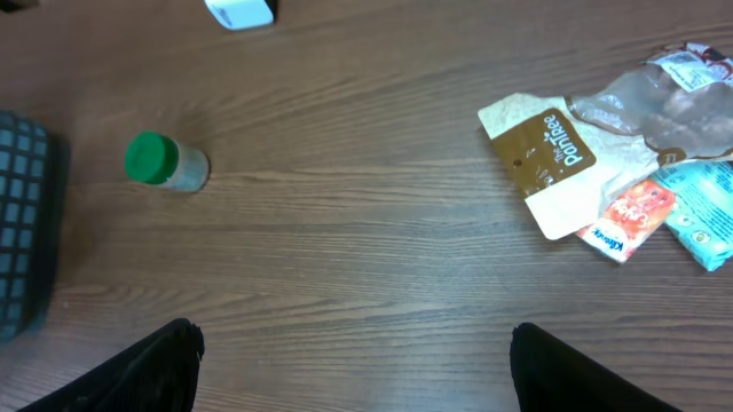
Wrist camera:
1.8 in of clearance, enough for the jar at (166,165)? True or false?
false
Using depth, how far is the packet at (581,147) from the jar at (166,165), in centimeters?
45.4 cm
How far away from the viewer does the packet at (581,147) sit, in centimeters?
31.8 cm
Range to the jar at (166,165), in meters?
0.459 m
